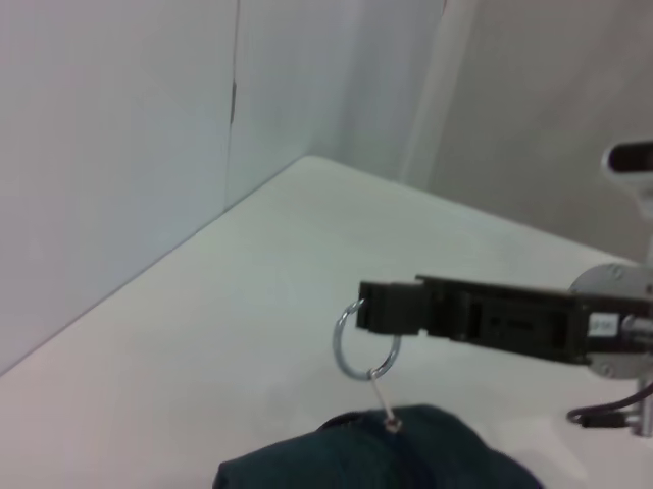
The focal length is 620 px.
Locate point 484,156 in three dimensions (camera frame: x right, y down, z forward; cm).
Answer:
(40.2, -22.5, 153.2)

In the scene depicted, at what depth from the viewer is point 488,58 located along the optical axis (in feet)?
4.703

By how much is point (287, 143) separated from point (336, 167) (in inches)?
3.39

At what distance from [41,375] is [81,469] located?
0.293ft

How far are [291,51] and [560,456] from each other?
0.467 meters

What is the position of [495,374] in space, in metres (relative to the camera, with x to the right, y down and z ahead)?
(0.152, 0.111, 0.544)

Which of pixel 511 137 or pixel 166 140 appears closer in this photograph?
pixel 166 140

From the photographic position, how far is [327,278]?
610 mm

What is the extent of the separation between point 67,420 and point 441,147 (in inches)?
51.07

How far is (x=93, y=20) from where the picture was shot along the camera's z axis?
39.9 cm

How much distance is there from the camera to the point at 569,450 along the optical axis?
48.6 cm

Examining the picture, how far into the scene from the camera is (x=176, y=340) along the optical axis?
0.509 meters

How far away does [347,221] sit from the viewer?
2.305ft

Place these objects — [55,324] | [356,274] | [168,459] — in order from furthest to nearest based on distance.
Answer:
[356,274], [55,324], [168,459]

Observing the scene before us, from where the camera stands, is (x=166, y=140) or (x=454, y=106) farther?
(x=454, y=106)

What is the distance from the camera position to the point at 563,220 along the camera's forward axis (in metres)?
1.488

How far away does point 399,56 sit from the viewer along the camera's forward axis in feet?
3.325

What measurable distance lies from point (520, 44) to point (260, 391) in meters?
1.174

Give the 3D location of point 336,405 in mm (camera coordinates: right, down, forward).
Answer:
(12, 123, 481)

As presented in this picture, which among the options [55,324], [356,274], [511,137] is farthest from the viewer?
[511,137]

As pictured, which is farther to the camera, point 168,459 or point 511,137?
point 511,137

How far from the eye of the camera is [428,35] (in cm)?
111.5

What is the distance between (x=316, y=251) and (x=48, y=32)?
0.341 meters
